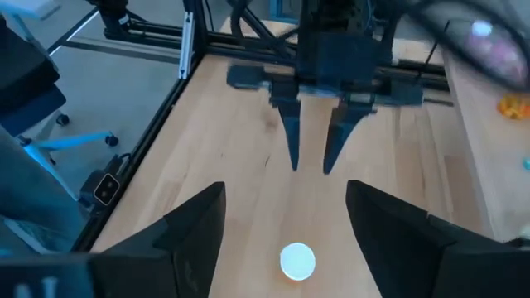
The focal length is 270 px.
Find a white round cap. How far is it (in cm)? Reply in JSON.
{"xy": [296, 256], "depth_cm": 35.3}
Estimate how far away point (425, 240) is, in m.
0.06
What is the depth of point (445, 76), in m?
0.63
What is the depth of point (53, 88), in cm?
110.3
